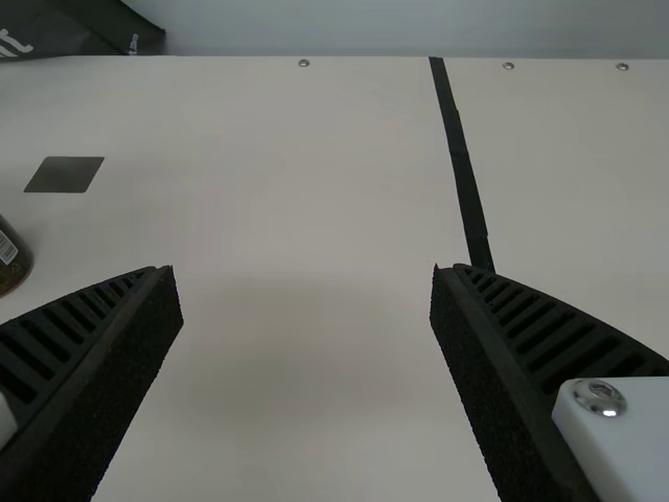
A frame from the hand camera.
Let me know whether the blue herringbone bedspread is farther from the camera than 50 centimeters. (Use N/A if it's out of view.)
N/A
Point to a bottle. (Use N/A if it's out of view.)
13,259
